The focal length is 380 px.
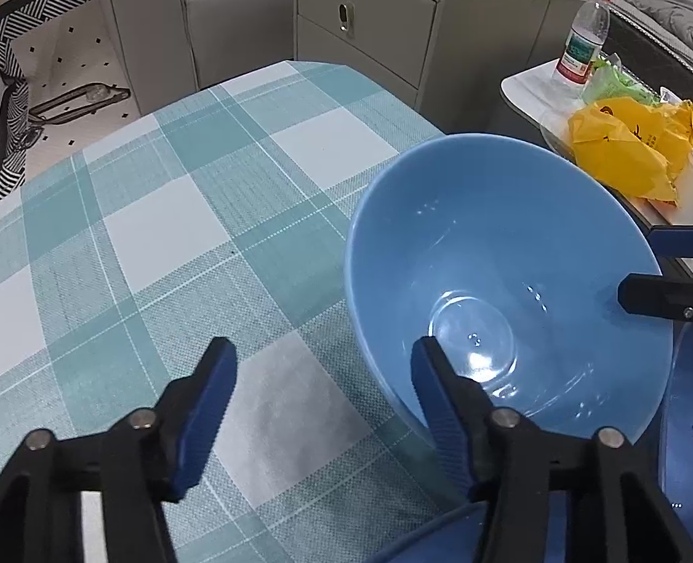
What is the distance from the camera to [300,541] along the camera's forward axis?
0.525 feet

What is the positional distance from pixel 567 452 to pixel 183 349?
0.196 m

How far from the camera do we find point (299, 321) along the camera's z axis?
8.62 inches

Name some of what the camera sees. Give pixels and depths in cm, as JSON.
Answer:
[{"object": "checked tablecloth", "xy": [94, 231], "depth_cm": 23.4}, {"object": "big blue bowl", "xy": [501, 280], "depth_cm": 21.5}]

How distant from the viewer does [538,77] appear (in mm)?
565

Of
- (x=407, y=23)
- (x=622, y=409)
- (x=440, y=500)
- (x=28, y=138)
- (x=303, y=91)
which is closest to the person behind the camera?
(x=622, y=409)

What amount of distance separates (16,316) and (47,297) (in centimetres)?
3.2

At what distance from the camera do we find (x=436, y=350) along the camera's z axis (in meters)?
0.109

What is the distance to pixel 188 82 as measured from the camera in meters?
0.885

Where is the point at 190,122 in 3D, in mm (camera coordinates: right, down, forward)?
(-138, -140, 294)

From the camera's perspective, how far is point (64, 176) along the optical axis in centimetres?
25.5

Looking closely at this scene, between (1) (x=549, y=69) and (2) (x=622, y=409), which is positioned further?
(1) (x=549, y=69)

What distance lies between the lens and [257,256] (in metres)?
0.237

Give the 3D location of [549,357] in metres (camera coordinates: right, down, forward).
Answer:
(0.118, 0.046, 0.196)

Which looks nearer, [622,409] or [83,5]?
[622,409]

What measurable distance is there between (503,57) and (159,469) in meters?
0.806

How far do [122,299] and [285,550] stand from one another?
179mm

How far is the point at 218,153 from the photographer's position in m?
0.278
